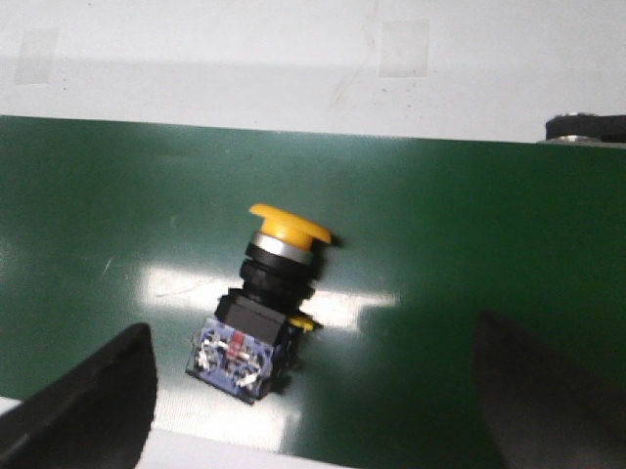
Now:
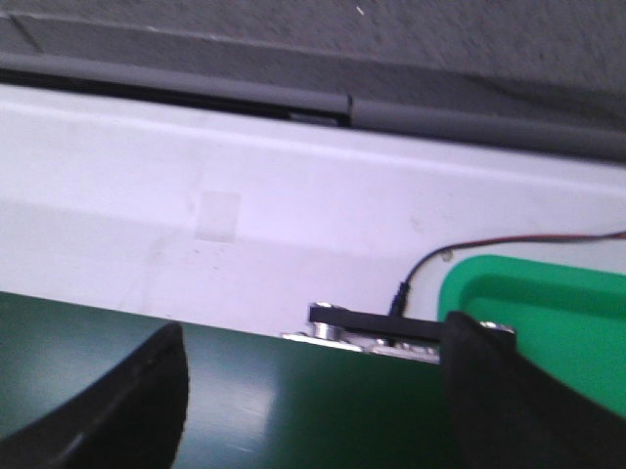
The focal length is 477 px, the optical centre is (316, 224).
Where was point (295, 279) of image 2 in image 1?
[509, 109]
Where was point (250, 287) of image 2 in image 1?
[455, 123]
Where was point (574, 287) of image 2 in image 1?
out of view
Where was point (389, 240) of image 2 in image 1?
[625, 51]
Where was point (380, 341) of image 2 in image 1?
out of view
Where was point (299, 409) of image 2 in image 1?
[579, 223]
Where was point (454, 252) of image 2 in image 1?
out of view
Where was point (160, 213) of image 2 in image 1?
[337, 53]
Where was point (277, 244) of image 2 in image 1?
[480, 72]
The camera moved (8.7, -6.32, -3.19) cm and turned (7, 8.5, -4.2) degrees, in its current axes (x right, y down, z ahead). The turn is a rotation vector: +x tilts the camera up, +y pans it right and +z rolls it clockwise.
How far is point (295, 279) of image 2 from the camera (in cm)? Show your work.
Match in image 1: (509, 109)
Lens distortion: small
Without the rotation = (509, 109) rotated by (-7, -8.5, 4.2) degrees = (433, 184)
Disparity in x = 433 − 295 = 138 px
Pixels from centre = 433 − 316 = 117 px
Depth = (focal length × move right − pixels from centre × move ahead) / disparity = (477 × 8.7 − 117 × (-3.19)) / 138 = (4149.9 − (-373.23)) / 138 = 4523.13 / 138 = 32.8 cm
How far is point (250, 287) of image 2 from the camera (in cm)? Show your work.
Match in image 1: (455, 123)
Lens distortion: small
Without the rotation = (455, 123) rotated by (-7, -8.5, 4.2) degrees = (384, 192)
Disparity in x = 384 − 250 = 134 px
Pixels from centre = 384 − 316 = 68 px
Depth = (focal length × move right − pixels from centre × move ahead) / disparity = (477 × 8.7 − 68 × (-3.19)) / 134 = (4149.9 − (-216.92)) / 134 = 4366.82 / 134 = 32.6 cm
